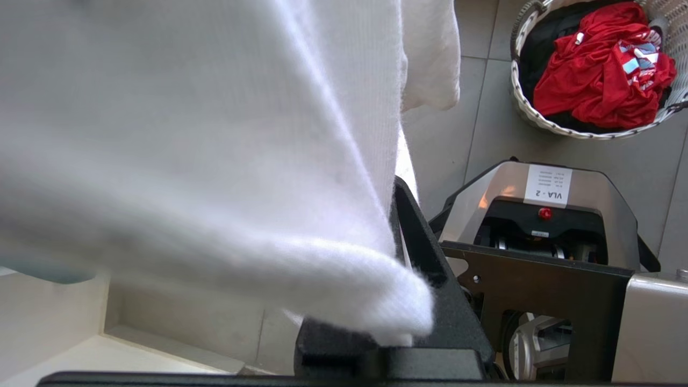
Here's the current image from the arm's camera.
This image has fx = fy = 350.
(1) How far does the spot at pixel <590, 312> lie from the point of view of this shot (mm)? A rough figure will do.
Solution: About 267 mm.
(2) What distance is the spot at pixel <564, 305> from the camera at (mm)? A rough figure will do.
Solution: About 271 mm.
(3) Please estimate how far the spot at pixel <564, 305> lies from the spot at pixel <542, 296>. Give it in mm. A rough figure will do.
Solution: About 17 mm.
(4) If I'm looking through this camera, how far away is the spot at pixel <621, 348> (mm)? A rough figure will do.
Solution: About 259 mm.
(5) Tell me how far into the scene the spot at pixel <542, 296> sits, measured from the camera. Give it in mm. A rough figure will do.
Solution: About 275 mm.
(6) Depth to the spot at pixel <501, 267>, please. Give it in mm. A rough figure will do.
Solution: About 278 mm.
(7) Checking: how far is the spot at pixel <563, 297> from my camera right now (mm)? A rough figure will do.
Solution: About 271 mm.
